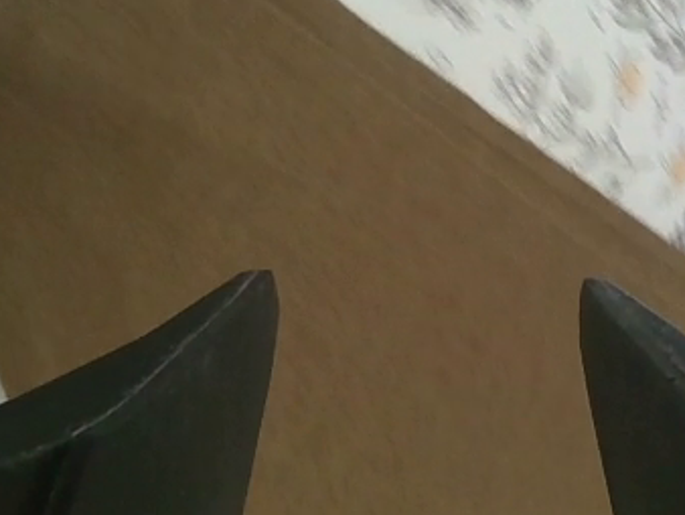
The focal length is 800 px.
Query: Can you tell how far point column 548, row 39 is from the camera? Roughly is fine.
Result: In this image, the depth of point column 548, row 39 is roughly 29 centimetres.
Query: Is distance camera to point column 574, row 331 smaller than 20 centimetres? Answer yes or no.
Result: no
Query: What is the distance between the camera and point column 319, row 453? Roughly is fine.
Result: Measured from the camera, point column 319, row 453 is 28 centimetres away.
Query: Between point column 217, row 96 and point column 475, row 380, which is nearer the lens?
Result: Of point column 475, row 380 and point column 217, row 96, the lower depth value goes to point column 217, row 96.
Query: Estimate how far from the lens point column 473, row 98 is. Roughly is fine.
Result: The z-distance from the camera to point column 473, row 98 is 28 centimetres.
